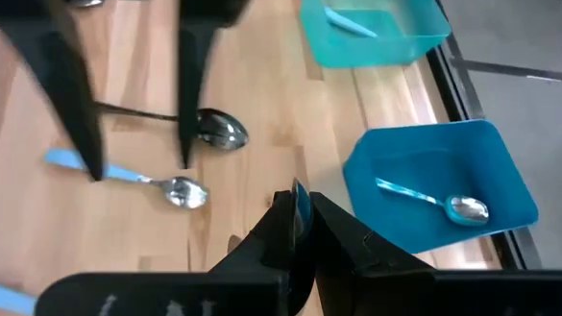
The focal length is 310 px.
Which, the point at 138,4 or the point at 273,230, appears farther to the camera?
the point at 138,4

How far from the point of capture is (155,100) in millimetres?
347

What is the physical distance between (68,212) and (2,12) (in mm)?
241

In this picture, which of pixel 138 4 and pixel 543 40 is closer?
pixel 138 4

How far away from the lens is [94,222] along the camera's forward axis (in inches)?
11.20

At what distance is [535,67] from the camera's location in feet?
6.41

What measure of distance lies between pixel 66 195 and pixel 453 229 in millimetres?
418

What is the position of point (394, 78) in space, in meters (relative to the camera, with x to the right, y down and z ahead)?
(0.164, -0.116, 0.451)

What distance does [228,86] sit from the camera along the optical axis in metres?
0.38

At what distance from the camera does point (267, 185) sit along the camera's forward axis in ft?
1.12

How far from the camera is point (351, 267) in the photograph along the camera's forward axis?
0.06 metres

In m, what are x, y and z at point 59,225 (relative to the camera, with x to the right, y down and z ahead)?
(-0.199, 0.060, 0.277)

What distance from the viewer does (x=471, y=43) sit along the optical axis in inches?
74.42

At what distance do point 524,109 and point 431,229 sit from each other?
189.6 centimetres

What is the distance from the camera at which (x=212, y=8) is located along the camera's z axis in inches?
4.30

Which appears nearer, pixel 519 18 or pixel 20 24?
pixel 20 24

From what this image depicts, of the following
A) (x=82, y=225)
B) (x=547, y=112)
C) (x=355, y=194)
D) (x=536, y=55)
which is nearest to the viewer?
(x=82, y=225)

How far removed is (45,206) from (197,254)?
0.14 metres

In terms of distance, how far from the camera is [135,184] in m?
0.31

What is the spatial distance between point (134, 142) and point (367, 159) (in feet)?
0.79

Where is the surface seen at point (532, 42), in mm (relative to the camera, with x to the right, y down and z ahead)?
(1666, -762, 2051)

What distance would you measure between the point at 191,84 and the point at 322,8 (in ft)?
1.03

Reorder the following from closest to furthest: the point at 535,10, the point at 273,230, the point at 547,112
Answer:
the point at 273,230, the point at 547,112, the point at 535,10
